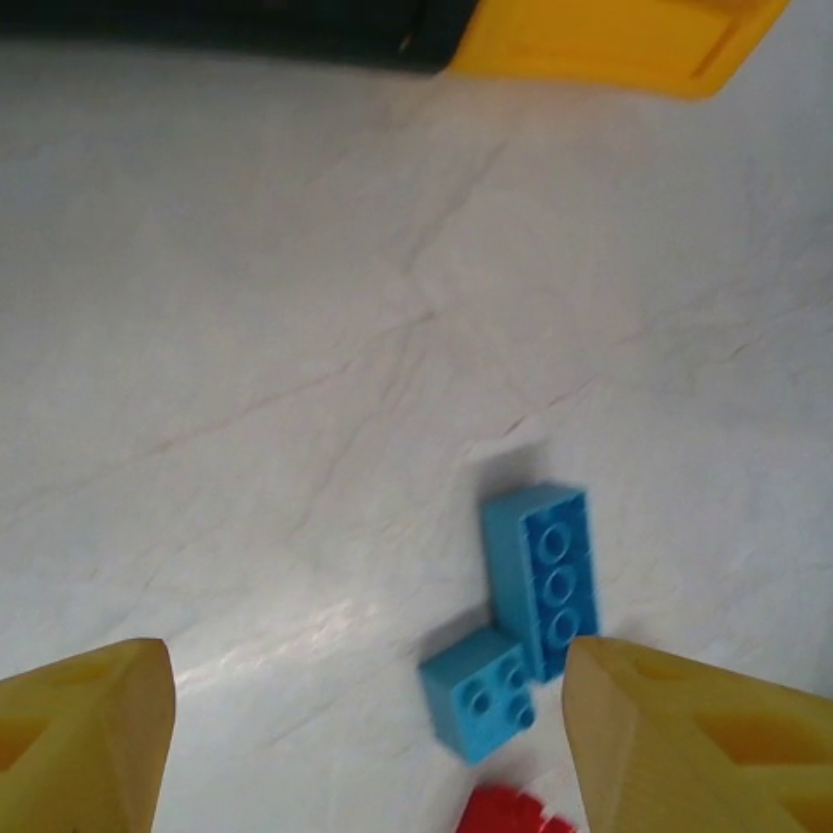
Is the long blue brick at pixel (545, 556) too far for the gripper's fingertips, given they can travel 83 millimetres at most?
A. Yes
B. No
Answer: A
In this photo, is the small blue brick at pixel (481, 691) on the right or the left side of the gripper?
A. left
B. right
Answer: B
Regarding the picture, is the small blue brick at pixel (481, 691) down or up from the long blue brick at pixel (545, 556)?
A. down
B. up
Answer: A
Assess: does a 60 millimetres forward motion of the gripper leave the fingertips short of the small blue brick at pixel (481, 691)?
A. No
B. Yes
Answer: B
